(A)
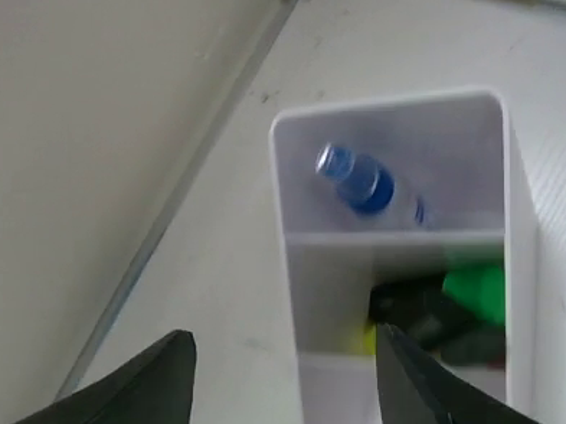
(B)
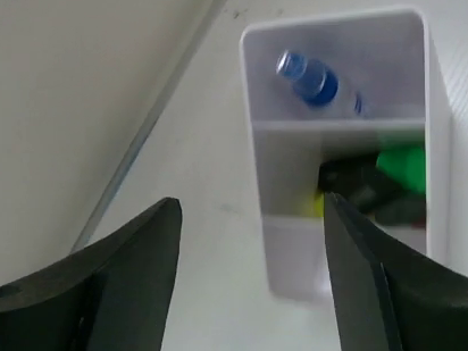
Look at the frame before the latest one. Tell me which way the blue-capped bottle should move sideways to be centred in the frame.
left
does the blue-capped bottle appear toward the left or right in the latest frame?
right
